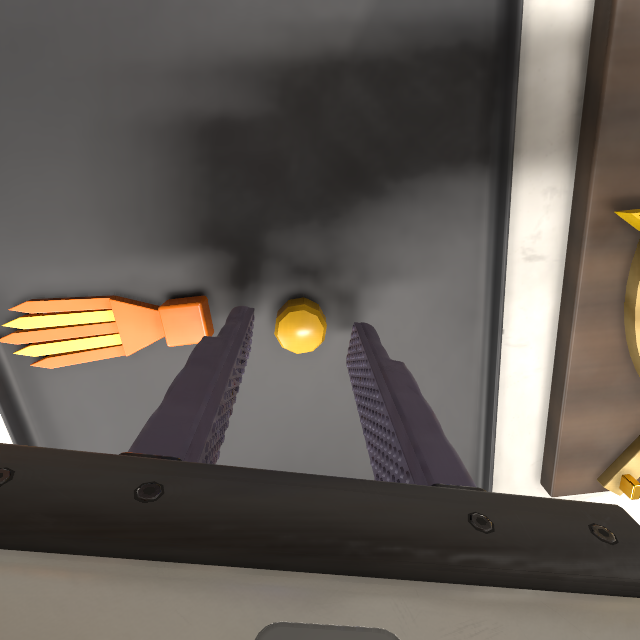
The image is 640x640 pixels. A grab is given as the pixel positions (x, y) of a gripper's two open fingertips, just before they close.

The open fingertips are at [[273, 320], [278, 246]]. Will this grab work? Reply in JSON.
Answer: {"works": false, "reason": "finger_hits_object"}

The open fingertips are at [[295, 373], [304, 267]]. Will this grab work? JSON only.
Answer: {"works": true}

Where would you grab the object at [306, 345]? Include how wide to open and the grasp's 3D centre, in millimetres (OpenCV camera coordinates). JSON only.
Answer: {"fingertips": [[255, 323], [344, 323]], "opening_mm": 52, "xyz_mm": [-11, 2, 231]}

